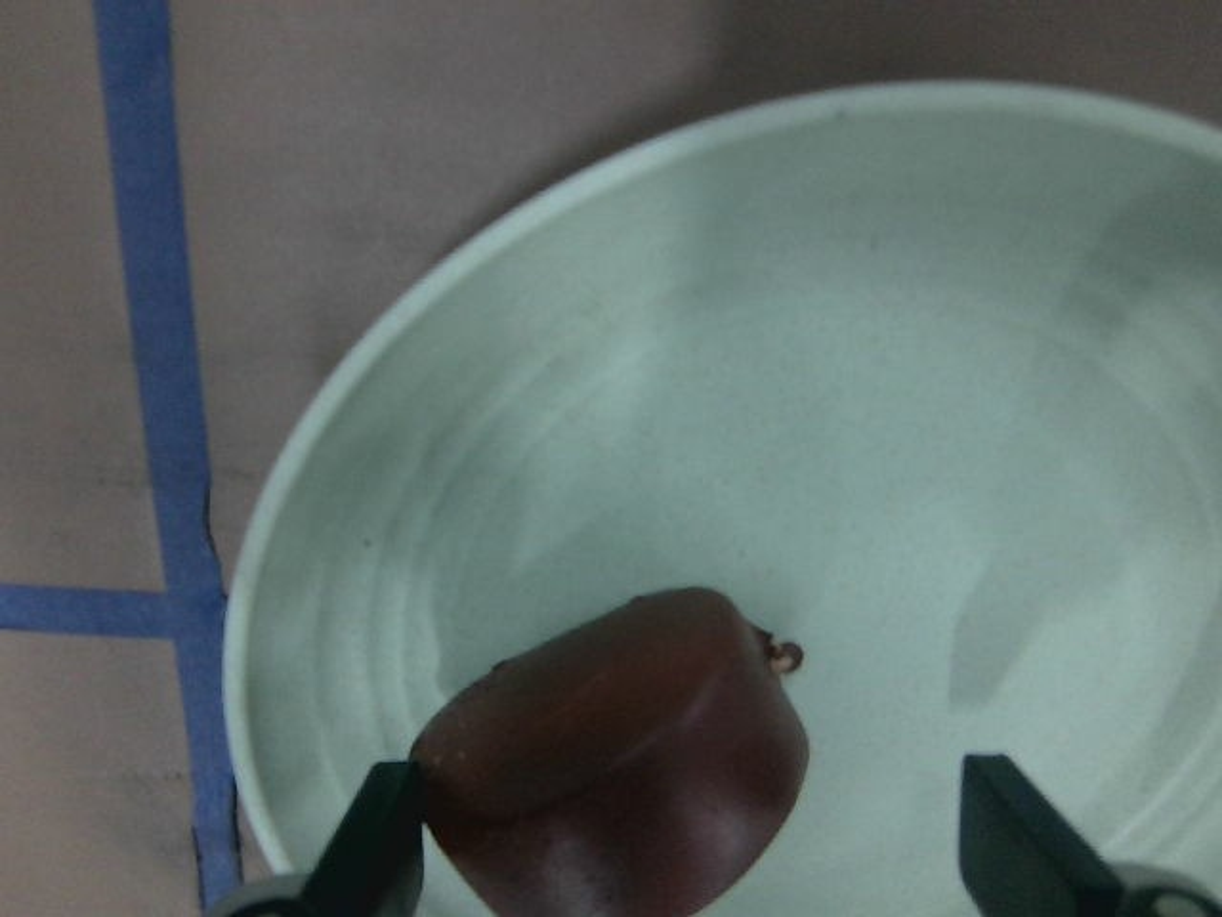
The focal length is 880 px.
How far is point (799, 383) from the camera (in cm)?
14.0
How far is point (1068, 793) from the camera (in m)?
0.175
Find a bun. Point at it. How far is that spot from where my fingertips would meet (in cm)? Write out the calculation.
Where the fingertips would meet: at (684, 778), depth: about 16.0 cm
Bun: at (621, 747), depth: about 12.7 cm
Forward = object depth - fingertip depth = 12.7 - 16.0 = -3.3 cm
Right of the fingertips: about -1.2 cm
Down from the fingertips: about -1.7 cm
Straight-line distance = sqrt(forward^2 + right^2 + down^2) = sqrt((-3.3)^2 + (-1.2)^2 + (-1.7)^2) = 3.9 cm
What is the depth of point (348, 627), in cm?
14.7
